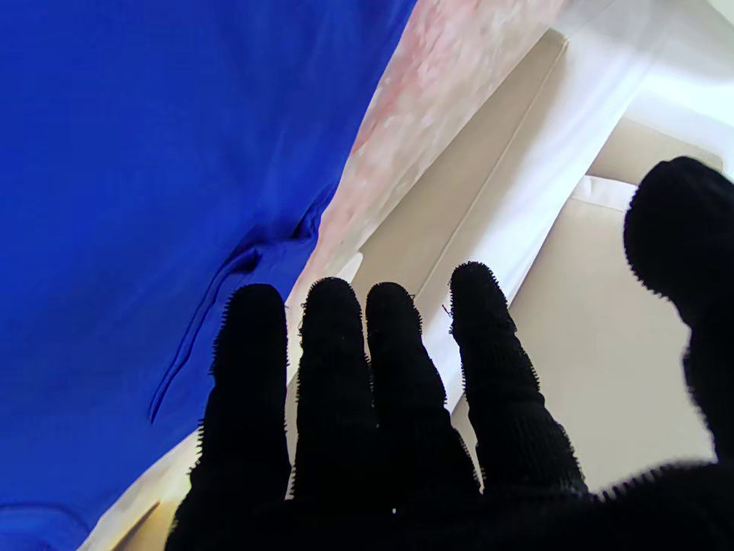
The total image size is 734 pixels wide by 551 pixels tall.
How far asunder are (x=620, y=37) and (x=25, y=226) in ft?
2.013

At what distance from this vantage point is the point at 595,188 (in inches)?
16.11

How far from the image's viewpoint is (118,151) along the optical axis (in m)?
0.168

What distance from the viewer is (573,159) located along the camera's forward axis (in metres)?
0.435

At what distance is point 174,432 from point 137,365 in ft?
0.414

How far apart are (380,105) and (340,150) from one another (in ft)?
0.156

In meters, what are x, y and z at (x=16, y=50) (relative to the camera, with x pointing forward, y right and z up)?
(0.127, -0.097, 0.063)

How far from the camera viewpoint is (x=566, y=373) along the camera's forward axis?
0.342 meters

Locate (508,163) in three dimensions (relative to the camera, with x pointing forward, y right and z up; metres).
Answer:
(0.441, 0.156, 0.123)

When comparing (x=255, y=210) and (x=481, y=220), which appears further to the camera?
(x=481, y=220)

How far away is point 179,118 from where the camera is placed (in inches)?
7.05

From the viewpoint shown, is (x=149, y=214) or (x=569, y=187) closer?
(x=149, y=214)

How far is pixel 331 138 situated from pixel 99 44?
0.463 ft

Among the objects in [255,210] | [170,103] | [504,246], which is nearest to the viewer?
[170,103]

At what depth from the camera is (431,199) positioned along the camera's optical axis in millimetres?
433

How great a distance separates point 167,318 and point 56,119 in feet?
0.443

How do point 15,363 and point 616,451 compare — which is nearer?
point 15,363

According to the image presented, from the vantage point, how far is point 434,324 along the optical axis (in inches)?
14.93

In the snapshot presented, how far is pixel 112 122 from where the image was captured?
0.524ft

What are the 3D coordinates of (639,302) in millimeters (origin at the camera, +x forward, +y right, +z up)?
(352, 248, -25)

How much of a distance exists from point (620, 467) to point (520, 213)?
0.244 m

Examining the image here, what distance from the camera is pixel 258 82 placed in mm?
197

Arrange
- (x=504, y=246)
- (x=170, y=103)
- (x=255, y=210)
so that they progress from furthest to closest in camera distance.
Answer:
(x=504, y=246), (x=255, y=210), (x=170, y=103)
